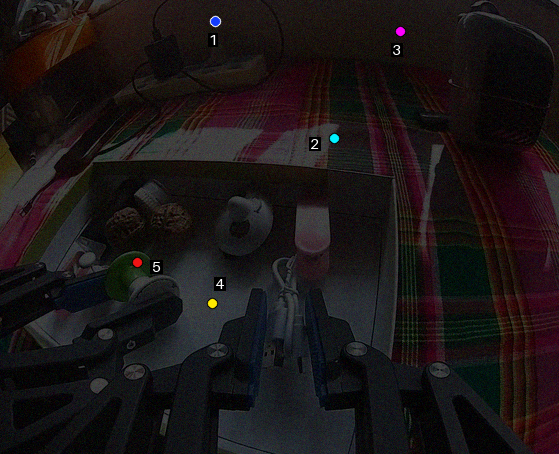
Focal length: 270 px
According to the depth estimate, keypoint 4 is 14.4 centimeters from the camera.
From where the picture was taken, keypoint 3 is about 31.7 centimeters away.
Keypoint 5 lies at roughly 13.6 centimeters from the camera.
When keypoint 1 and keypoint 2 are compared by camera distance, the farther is keypoint 1.
